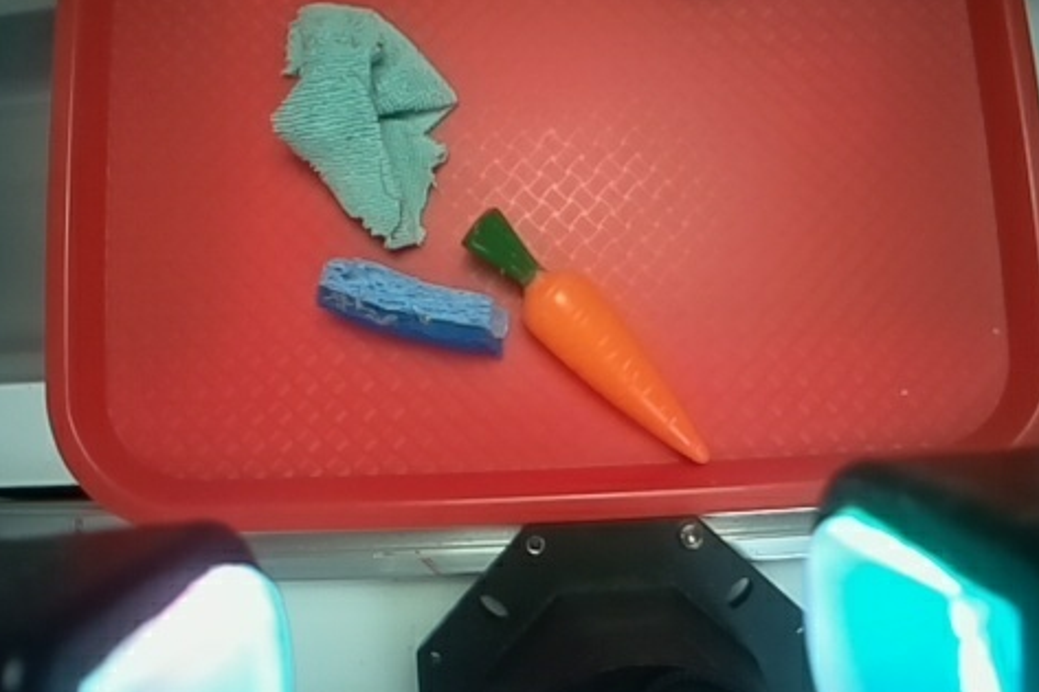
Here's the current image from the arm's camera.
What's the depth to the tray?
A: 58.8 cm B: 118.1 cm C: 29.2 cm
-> C
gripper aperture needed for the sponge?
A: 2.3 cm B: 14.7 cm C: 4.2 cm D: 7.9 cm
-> A
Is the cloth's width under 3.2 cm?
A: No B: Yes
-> A
